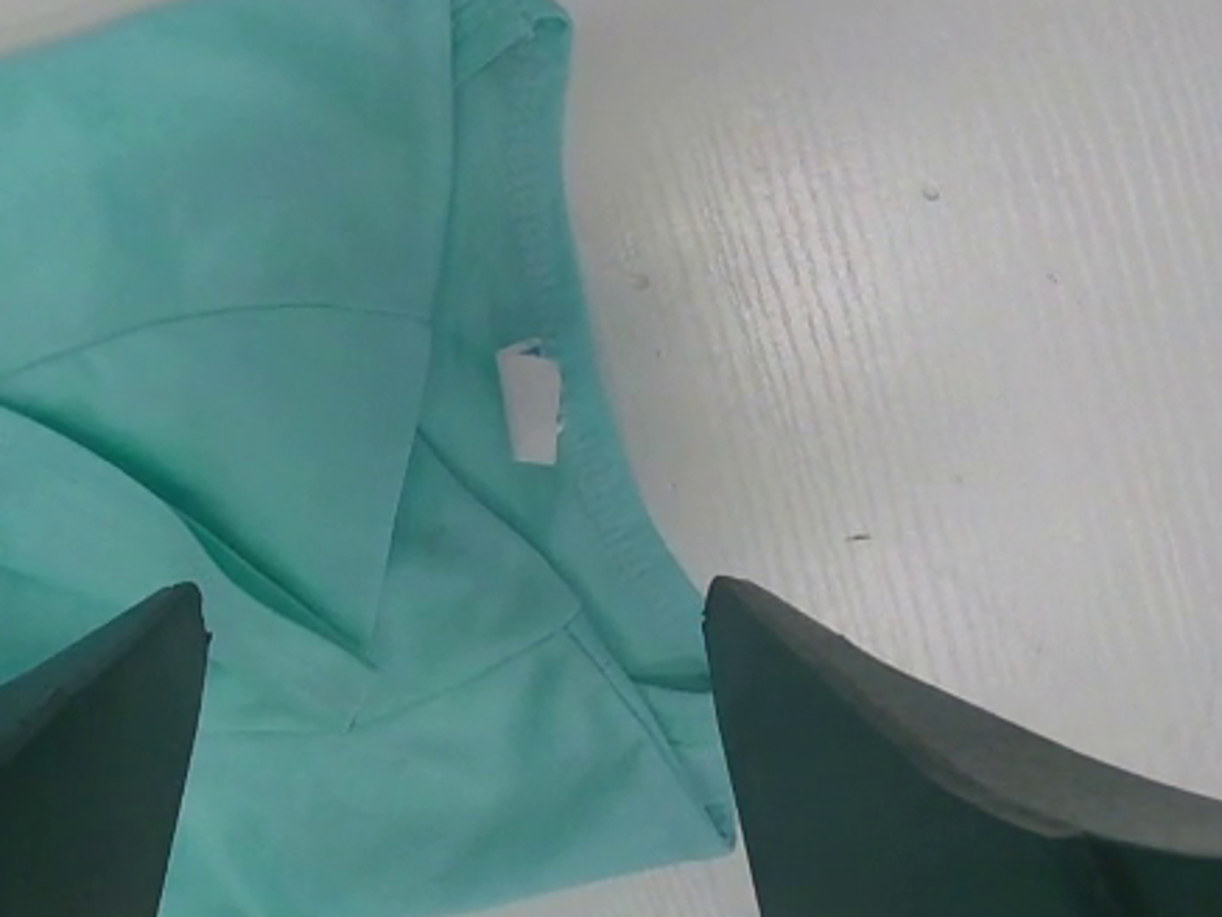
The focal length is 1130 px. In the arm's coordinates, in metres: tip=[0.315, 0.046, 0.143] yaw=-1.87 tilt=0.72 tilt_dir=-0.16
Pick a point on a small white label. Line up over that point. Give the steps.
Small white label: at (529, 376)
Where the gripper would land: (515, 450)
Error right in the image ≈ 0.003 m
Error up in the image ≈ 0.020 m
Image right, in the arm's axes = (cos(yaw), sin(yaw)) = (cos(-1.87), sin(-1.87)) = (-0.295, -0.956)
Image up, in the arm's axes = (-sin(yaw), cos(yaw)) = (0.956, -0.295)
Move = error right * image right + error up * image up = 0.003 * (-0.295, -0.956) + 0.020 * (0.956, -0.295) = (0.018, -0.009) m
Goal = tip + move = (0.315, 0.046) + (0.018, -0.009) = (0.333, 0.037) m
Length of the move = sqrt(0.018^2 + (-0.009)^2) = 0.02012 m
Already lined up (within 0.02 m)? 0.02012 >= 0.02, so no
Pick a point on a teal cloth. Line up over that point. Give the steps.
Teal cloth: at (127, 308)
Where the gripper would land: (515, 450)
Error right in the image ≈ -0.101 m
Error up in the image ≈ 0.036 m
Image right, in the arm's axes = (cos(yaw), sin(yaw)) = (cos(-1.87), sin(-1.87)) = (-0.295, -0.956)
Image up, in the arm's axes = (-sin(yaw), cos(yaw)) = (0.956, -0.295)
Move = error right * image right + error up * image up = -0.101 * (-0.295, -0.956) + 0.036 * (0.956, -0.295) = (0.064, 0.086) m
Goal = tip + move = (0.315, 0.046) + (0.064, 0.086) = (0.379, 0.132) m
Length of the move = sqrt(0.064^2 + 0.086^2) = 0.107 m
Already lined up (within 0.02 m)? 0.107 >= 0.02, so no
